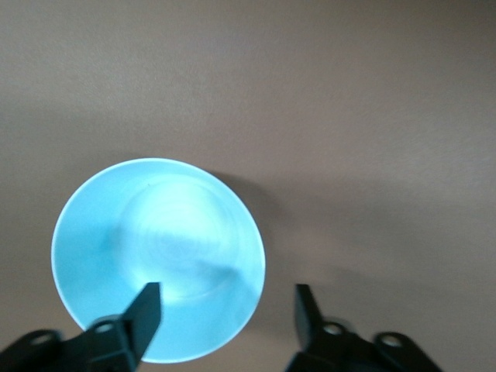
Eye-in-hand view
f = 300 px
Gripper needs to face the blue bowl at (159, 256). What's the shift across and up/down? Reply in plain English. In the plane at right angles to the fingers, the tool must move to align with the blue bowl at (159, 256) by 5.2 cm left and 0.6 cm up.
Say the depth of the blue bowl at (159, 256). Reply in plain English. Judging by eye, the blue bowl at (159, 256) is 20.8 cm from the camera.
